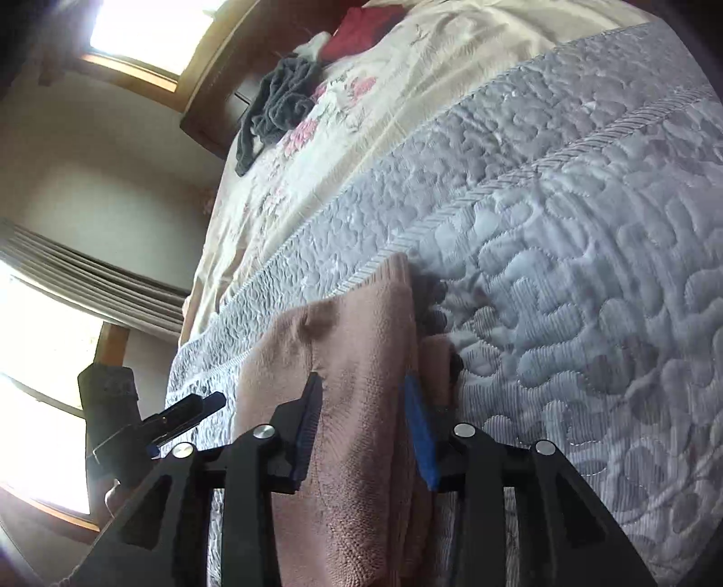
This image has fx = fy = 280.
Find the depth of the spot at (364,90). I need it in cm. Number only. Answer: 43.2
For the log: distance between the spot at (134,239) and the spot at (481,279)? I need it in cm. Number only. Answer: 196.2
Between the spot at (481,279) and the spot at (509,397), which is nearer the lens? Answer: spot at (509,397)
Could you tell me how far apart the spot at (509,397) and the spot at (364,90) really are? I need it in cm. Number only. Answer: 58.0
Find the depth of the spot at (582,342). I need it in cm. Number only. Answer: 8.7
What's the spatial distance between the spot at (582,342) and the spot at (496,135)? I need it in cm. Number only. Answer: 16.5
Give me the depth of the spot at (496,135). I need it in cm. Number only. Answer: 16.3
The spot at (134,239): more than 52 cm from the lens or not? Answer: yep
